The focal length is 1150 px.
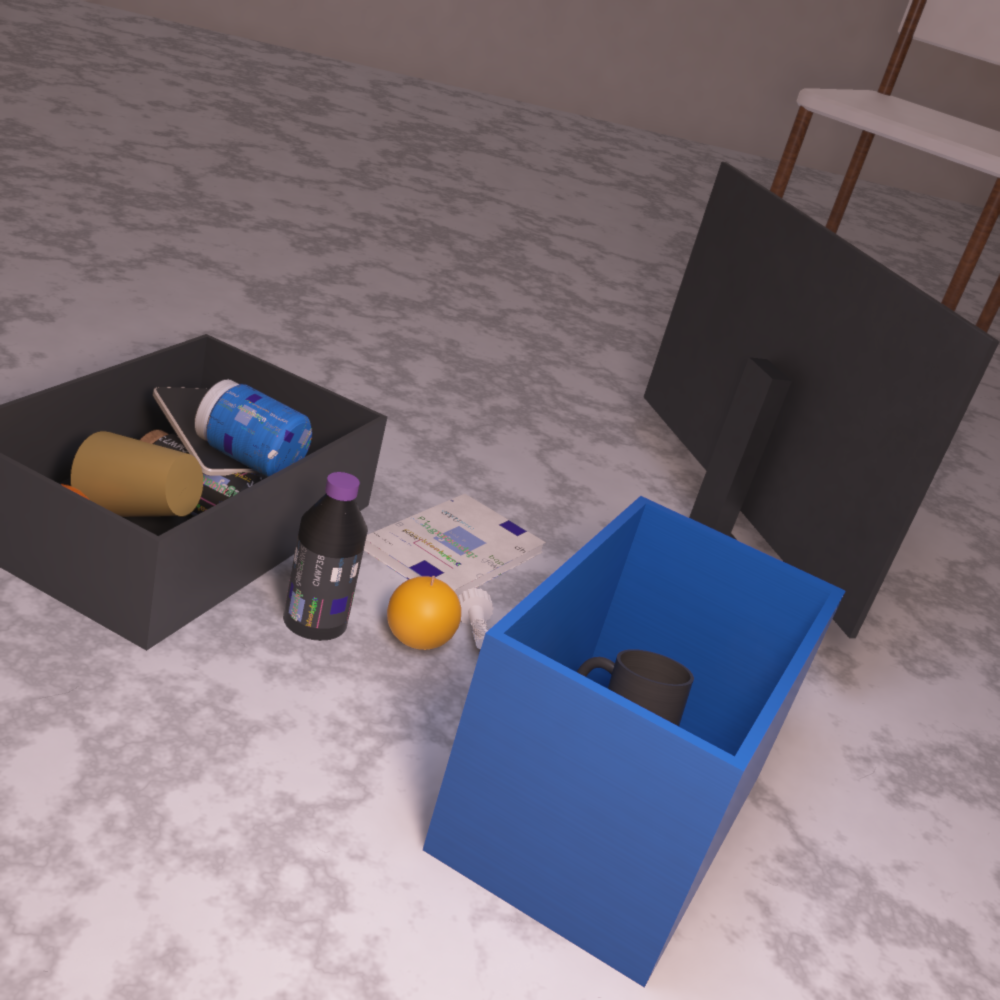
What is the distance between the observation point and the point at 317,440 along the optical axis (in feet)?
4.444

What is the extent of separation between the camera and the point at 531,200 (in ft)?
9.137

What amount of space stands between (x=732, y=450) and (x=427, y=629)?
431 millimetres

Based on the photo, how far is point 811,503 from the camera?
1212 millimetres

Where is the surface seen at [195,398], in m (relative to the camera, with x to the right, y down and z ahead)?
(-0.342, -0.114, 1.288)

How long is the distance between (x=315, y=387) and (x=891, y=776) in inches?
29.61

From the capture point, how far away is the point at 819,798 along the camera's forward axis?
109.6 cm

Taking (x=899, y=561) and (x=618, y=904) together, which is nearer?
(x=618, y=904)

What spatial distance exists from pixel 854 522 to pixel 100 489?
2.476 ft

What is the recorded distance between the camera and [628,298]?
2299 millimetres

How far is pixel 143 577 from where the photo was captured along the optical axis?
1.014 meters

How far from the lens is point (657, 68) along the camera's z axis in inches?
153.58

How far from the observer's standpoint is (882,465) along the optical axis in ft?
3.651

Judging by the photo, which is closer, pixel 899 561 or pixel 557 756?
pixel 557 756

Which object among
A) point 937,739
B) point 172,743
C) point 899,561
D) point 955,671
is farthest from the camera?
point 899,561

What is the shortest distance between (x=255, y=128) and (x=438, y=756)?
2122 millimetres

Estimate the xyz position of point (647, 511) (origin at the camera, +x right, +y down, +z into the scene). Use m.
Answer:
(0.135, 0.011, 1.053)
